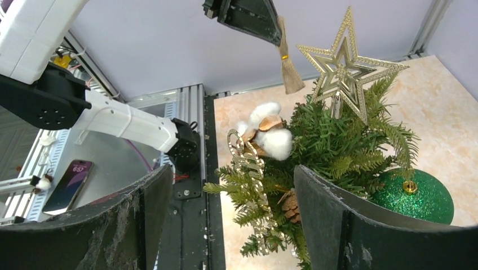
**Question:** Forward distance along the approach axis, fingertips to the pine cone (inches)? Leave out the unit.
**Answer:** 1.0

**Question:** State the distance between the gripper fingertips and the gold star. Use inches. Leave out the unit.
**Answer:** 5.1

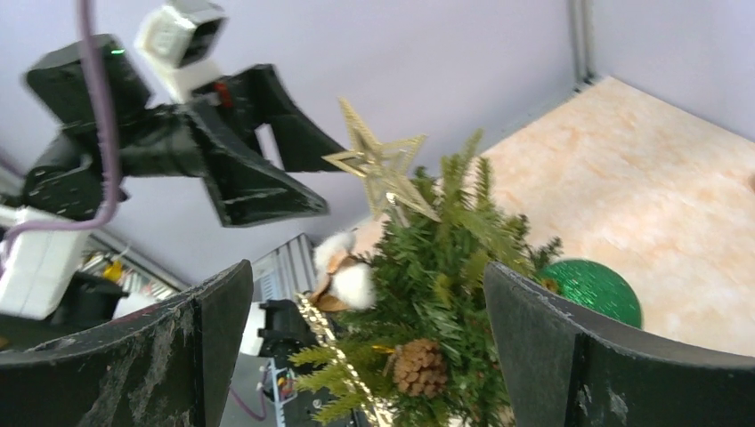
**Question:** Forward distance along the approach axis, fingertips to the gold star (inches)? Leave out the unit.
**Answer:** 3.9

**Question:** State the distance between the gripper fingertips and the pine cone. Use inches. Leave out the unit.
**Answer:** 5.3

